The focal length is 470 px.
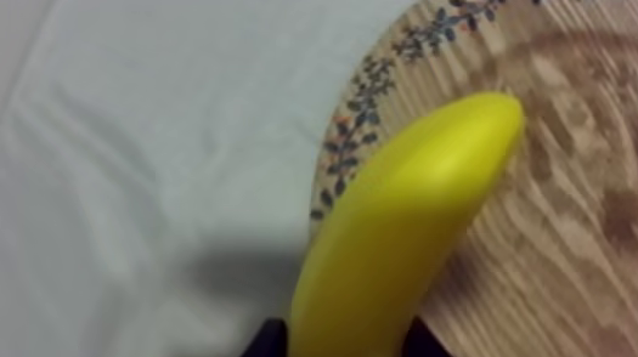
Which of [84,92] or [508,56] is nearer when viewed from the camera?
[508,56]

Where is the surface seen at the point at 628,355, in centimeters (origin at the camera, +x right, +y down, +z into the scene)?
(19.0, 10.7, 22.8)

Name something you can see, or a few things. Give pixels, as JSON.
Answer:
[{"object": "banana", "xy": [396, 253]}]

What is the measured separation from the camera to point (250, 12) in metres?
0.308

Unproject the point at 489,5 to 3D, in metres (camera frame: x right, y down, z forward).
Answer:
(0.099, -0.103, 0.250)

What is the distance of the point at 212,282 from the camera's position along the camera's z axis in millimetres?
310

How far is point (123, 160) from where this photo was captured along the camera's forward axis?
0.335m

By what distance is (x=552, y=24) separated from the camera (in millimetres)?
242

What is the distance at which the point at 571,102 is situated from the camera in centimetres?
24.2

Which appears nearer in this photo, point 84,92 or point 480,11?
point 480,11

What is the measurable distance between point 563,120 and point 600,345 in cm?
13.8

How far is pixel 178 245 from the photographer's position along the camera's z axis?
12.55 inches

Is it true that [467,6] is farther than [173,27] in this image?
No

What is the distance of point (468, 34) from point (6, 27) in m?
0.339

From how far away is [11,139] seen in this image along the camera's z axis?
337mm

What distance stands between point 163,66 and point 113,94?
5.0 centimetres

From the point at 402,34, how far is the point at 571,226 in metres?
0.148

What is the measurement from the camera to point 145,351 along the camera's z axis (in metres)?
0.324
